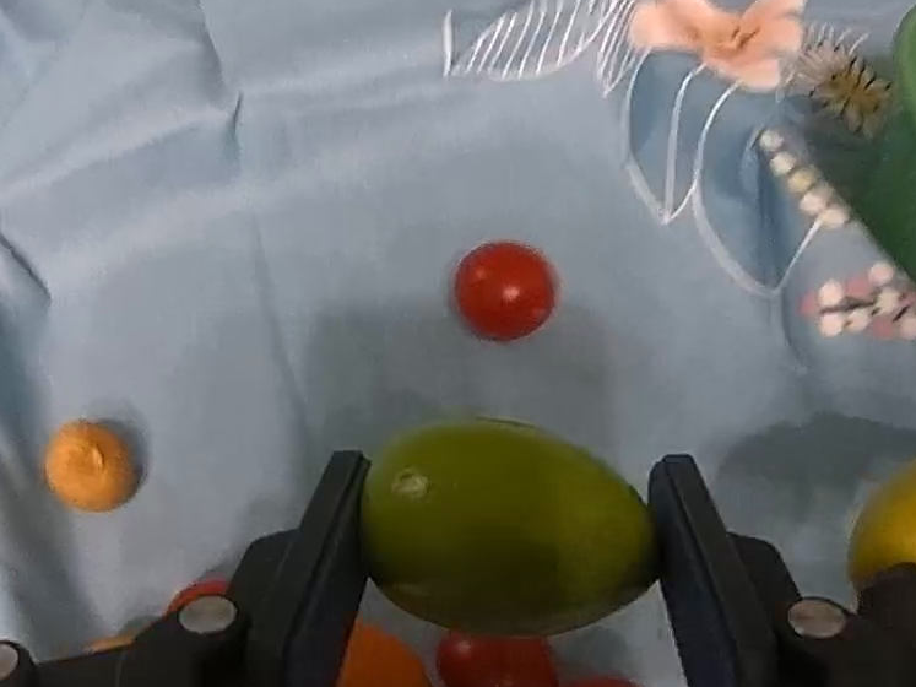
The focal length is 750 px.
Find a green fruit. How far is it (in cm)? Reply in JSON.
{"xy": [496, 525], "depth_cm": 9.7}
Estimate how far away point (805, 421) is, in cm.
22.4
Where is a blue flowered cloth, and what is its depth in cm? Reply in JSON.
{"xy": [135, 93], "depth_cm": 25.0}
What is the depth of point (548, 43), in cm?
29.6
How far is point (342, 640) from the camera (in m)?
0.088
